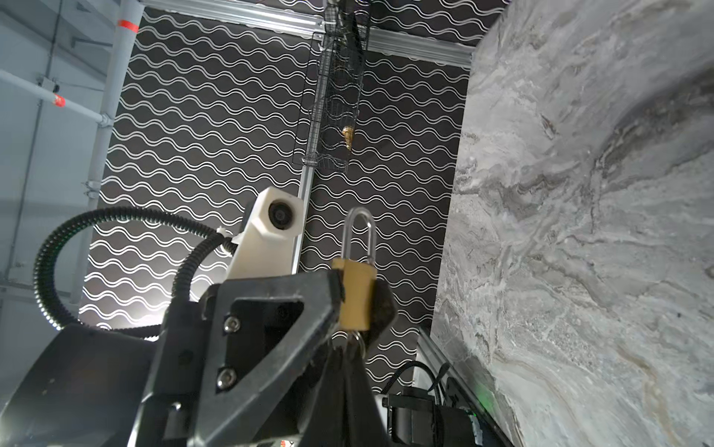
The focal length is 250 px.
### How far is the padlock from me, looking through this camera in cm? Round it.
10

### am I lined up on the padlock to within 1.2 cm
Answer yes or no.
No

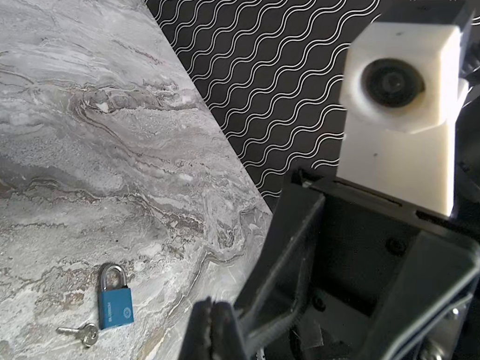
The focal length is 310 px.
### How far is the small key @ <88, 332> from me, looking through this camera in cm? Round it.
32

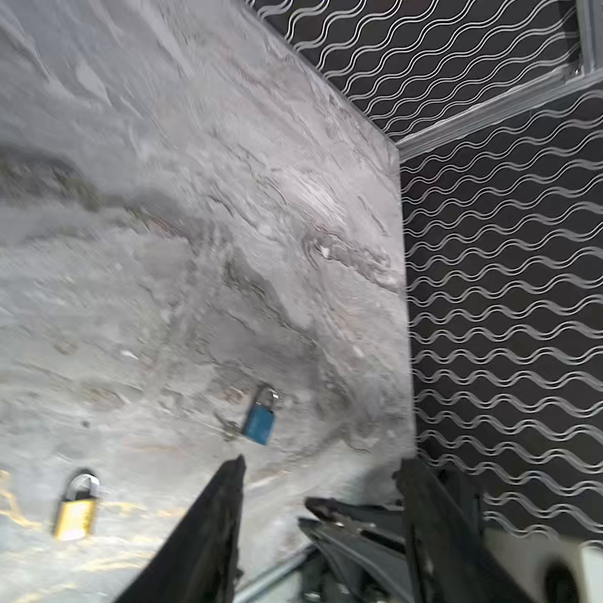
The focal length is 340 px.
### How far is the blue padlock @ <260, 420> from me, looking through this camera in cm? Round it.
41

